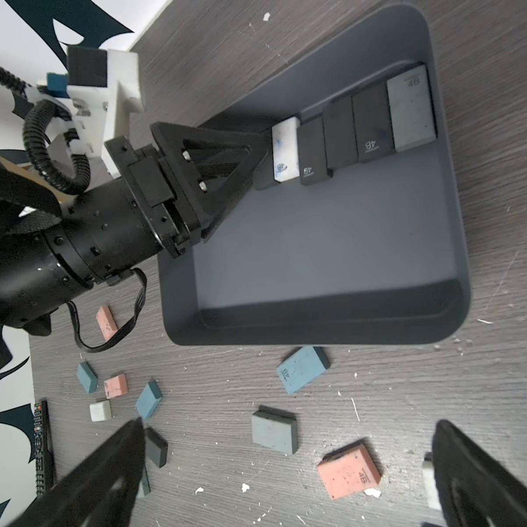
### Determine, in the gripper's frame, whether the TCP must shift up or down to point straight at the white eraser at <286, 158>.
up

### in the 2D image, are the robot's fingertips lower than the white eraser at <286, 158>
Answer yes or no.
yes

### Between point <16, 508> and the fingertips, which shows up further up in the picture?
the fingertips

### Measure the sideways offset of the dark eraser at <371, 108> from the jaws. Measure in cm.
right by 5.3 centimetres

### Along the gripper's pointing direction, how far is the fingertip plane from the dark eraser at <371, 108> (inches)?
about 6.8 inches

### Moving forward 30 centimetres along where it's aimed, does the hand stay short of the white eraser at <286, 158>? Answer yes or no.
no

